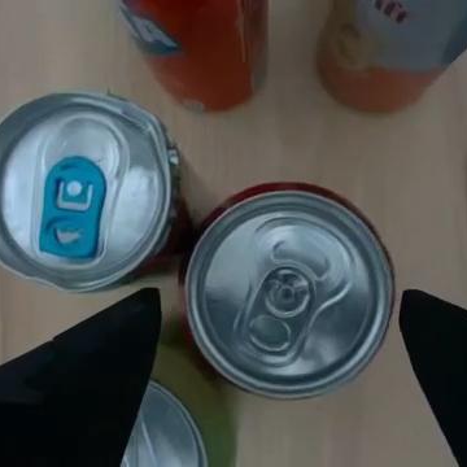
(1) What's the straight distance from the silver-topped can at pixel (288, 276) over to the silver can at pixel (164, 441)?
Solution: Around 2.2 inches.
(2) Edge to edge, how wide is the silver-topped can at pixel (288, 276)?
Solution: Around 2.2 inches.
(3) How far from the camera would you say the silver can at pixel (164, 441) is?
Solution: Around 4.4 inches.
(4) i need the depth for the silver-topped can at pixel (288, 276)
Solution: Around 4.5 inches.
